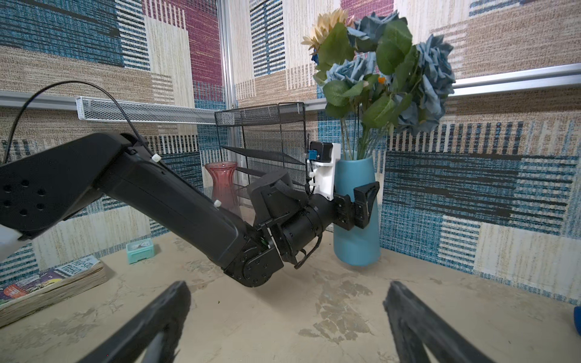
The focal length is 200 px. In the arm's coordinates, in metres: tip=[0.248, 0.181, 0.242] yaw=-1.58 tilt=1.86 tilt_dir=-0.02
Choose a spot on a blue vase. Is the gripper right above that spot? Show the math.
Blue vase: at (355, 239)
Spot straight below the gripper: below the image
Error right in the image ≈ 0.139 m
Error up in the image ≈ 0.302 m
Image right, in the arm's axes = (cos(yaw), sin(yaw)) = (cos(-1.58), sin(-1.58)) = (-0.009, -1.000)
Image up, in the arm's axes = (-sin(yaw), cos(yaw)) = (1.000, -0.009)
Move = error right * image right + error up * image up = 0.139 * (-0.009, -1.000) + 0.302 * (1.000, -0.009) = (0.301, -0.142) m
Goal = tip + move = (0.248, 0.181) + (0.301, -0.142) = (0.549, 0.039) m
Length of the move = sqrt(0.301^2 + (-0.142)^2) = 0.333 m
Lined up (within 0.02 m)? 0.333 >= 0.02, so no
